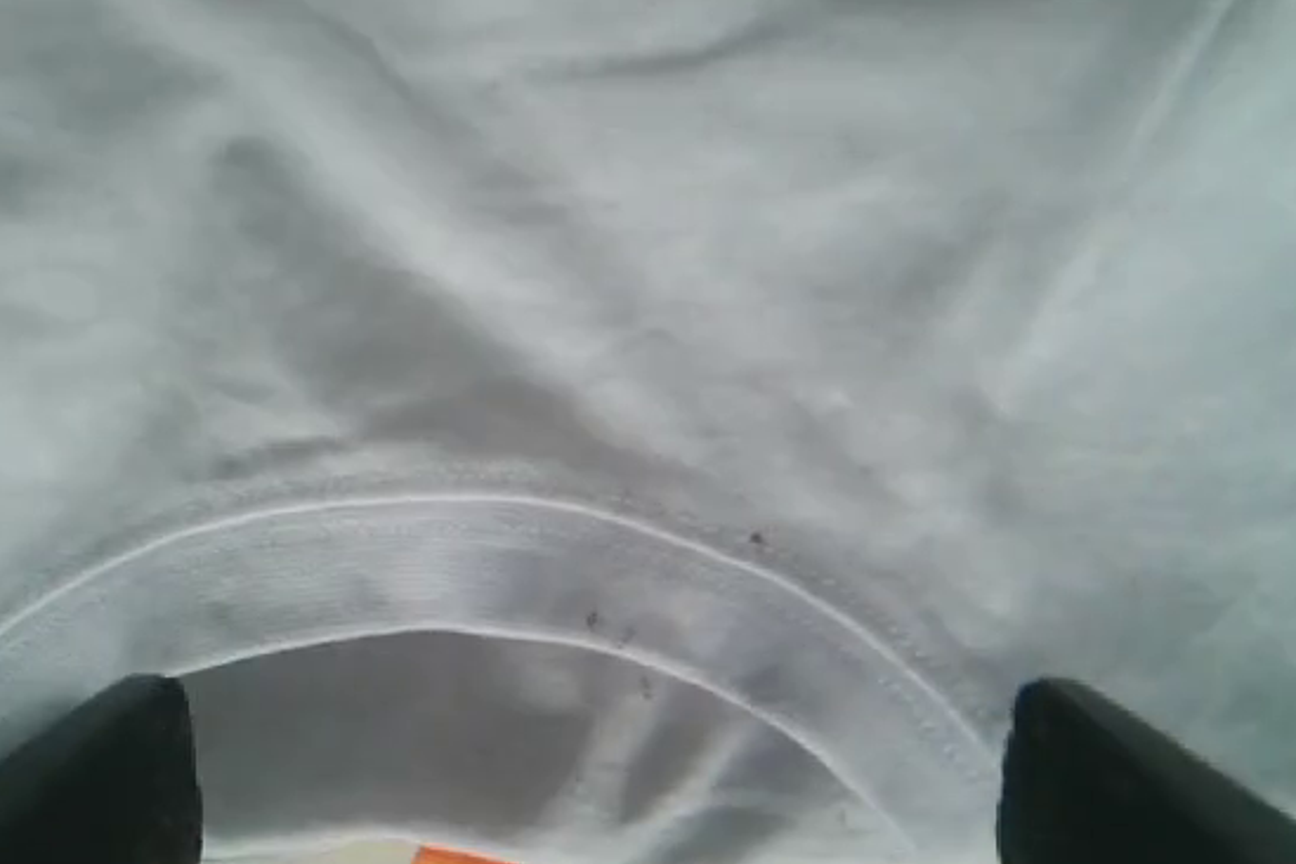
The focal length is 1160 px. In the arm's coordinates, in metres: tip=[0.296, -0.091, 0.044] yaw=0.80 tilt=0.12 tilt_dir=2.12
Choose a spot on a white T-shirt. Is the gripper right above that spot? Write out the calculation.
White T-shirt: pixel (603, 383)
Where the gripper would land: (577, 563)
Offset right in the picture ≈ 0.003 m
Offset up in the picture ≈ 0.028 m
Picture right, in the arm's axes = (cos(yaw), sin(yaw)) = (cos(0.80), sin(0.80)) = (0.697, 0.717)
Picture up, in the arm's axes = (-sin(yaw), cos(yaw)) = (-0.717, 0.697)
Move = offset right × picture right + offset up × picture up = 0.003 × (0.697, 0.717) + 0.028 × (-0.717, 0.697) = (-0.018, 0.022) m
Goal = tip + move = (0.296, -0.091) + (-0.018, 0.022) = (0.278, -0.069) m
Distance to move = √((-0.018)² + 0.022²) = 0.028 m
Lined up (within 0.02 m)? 0.028 ≥ 0.02, so no
